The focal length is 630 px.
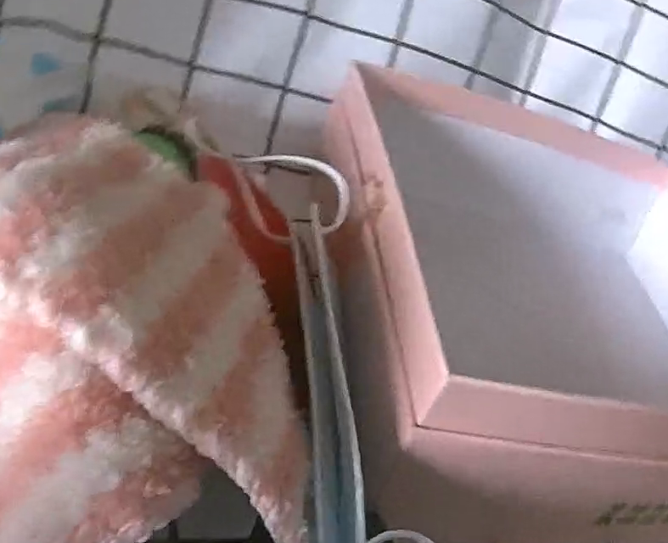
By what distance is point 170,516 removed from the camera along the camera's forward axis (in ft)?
0.325

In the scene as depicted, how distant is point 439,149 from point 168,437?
23.7 centimetres

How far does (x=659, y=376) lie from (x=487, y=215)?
0.393ft

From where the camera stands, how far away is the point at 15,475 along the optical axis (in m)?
0.095

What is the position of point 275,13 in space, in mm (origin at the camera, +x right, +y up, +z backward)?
(-28, 128, -293)

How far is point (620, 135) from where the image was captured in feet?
1.162

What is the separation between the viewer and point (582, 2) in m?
0.328

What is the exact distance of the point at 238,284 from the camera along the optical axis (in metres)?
0.142

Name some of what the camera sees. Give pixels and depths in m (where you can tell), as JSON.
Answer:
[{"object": "box", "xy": [614, 424], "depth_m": 0.143}, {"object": "light blue face mask", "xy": [334, 407]}]

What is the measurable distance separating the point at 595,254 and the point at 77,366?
0.297 metres

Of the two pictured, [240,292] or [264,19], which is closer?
[240,292]

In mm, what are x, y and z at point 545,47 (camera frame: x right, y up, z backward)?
(122, 134, -342)

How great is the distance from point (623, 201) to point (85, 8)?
0.941ft

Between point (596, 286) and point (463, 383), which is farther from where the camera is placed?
point (596, 286)

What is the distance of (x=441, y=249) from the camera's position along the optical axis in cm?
29.0

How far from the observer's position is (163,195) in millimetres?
140

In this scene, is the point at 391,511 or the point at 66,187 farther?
the point at 391,511

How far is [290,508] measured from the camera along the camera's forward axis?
108 mm
